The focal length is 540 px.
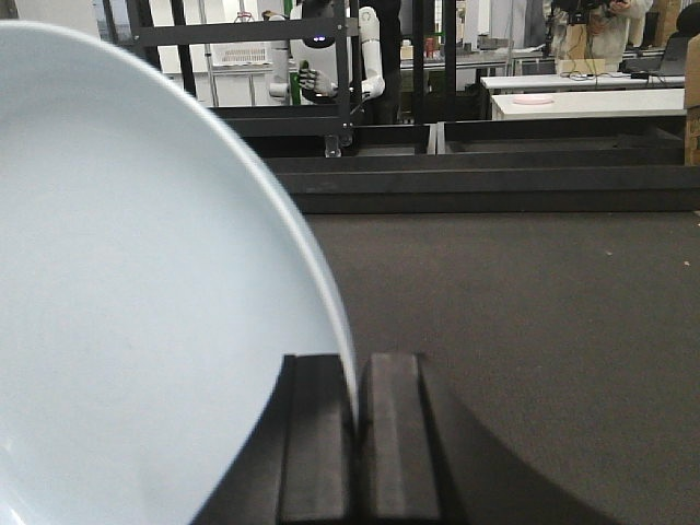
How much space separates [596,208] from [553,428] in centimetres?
59.5

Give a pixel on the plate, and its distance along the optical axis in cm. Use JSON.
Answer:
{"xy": [142, 306], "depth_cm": 15.1}

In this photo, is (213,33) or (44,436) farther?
(213,33)

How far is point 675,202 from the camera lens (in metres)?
0.951

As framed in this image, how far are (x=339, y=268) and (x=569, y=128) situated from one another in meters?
1.273

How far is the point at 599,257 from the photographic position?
2.601 ft

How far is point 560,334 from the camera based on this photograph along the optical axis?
62.0cm

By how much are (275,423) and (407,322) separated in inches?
23.23

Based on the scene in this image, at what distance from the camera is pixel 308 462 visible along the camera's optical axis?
0.255ft

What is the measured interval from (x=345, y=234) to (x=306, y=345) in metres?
0.821

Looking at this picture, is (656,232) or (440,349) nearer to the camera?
(440,349)

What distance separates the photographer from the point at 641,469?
0.439 m

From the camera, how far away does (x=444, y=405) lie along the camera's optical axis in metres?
0.089

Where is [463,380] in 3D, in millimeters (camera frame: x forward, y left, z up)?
(562, -118, -140)

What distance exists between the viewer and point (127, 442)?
156mm

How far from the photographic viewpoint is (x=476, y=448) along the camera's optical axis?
7.7cm

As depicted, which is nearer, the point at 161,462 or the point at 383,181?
the point at 161,462

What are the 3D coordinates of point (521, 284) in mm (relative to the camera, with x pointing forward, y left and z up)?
(732, -231, -54)
